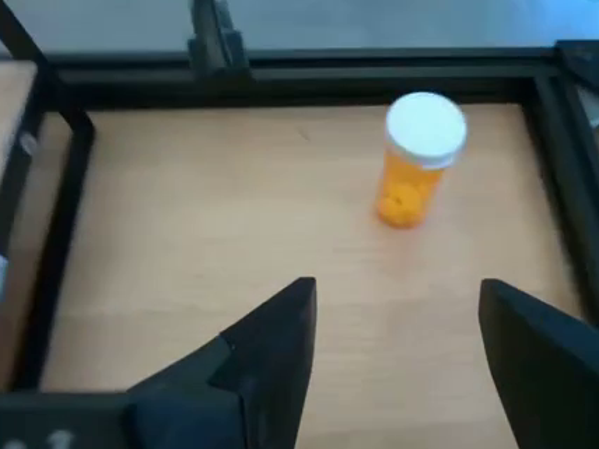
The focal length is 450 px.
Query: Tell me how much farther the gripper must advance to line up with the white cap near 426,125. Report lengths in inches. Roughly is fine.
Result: 2 inches.
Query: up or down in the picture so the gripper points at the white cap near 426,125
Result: Up.
